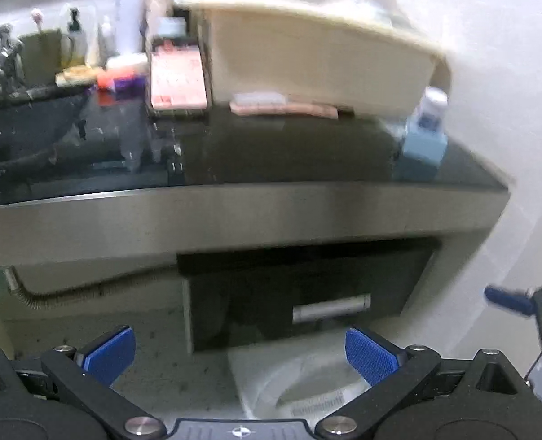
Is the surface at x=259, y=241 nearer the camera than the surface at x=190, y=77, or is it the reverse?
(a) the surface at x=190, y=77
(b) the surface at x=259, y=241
(b) the surface at x=259, y=241
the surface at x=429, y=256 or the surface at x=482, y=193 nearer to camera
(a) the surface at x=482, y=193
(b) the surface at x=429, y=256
(a) the surface at x=482, y=193
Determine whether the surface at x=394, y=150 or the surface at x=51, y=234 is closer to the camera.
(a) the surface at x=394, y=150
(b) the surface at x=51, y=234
(b) the surface at x=51, y=234
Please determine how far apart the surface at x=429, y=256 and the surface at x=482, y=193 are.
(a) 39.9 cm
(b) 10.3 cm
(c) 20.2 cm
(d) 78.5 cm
(c) 20.2 cm
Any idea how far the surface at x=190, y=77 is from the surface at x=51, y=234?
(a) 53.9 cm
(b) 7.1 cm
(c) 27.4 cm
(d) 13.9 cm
(c) 27.4 cm
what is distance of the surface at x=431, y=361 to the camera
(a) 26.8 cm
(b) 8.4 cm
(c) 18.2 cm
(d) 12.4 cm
(b) 8.4 cm
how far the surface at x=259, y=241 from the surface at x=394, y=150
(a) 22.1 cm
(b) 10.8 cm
(a) 22.1 cm
